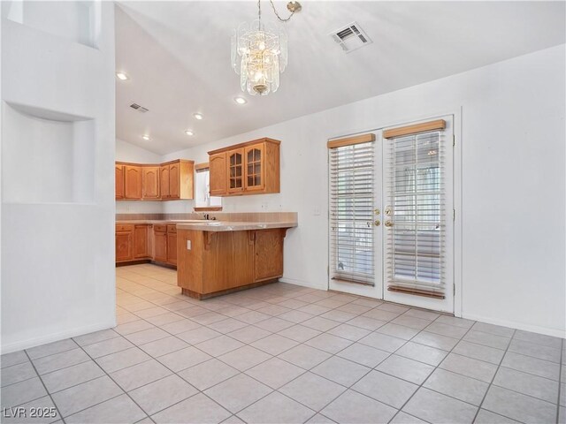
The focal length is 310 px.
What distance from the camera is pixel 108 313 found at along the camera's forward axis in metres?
2.97

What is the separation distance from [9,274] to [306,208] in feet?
10.9

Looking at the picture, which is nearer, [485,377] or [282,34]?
[485,377]

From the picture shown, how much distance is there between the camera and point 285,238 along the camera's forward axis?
4867 millimetres

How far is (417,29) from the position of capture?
2795mm

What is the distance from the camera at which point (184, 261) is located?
410cm

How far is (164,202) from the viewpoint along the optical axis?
301 inches

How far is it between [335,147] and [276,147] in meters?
1.05

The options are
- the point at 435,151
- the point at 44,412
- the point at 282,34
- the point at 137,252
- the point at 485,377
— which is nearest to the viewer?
the point at 44,412

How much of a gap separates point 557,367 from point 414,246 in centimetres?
157

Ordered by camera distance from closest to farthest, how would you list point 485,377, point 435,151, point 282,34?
point 485,377
point 282,34
point 435,151

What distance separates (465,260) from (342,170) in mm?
1792

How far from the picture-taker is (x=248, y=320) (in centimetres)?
319

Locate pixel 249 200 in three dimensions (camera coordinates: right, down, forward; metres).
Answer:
(-0.58, -0.19, 5.44)

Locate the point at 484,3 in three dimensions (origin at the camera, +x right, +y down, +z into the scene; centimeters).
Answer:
(158, -165, 247)

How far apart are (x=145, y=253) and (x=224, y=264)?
3497 millimetres

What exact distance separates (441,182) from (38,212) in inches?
151

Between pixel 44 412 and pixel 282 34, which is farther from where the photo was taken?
pixel 282 34

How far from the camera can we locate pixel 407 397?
6.09 feet

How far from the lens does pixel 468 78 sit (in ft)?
10.4

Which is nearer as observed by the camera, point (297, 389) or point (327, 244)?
point (297, 389)

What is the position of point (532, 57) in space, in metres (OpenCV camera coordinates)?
(2.25, -1.39, 2.83)

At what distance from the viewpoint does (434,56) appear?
308cm
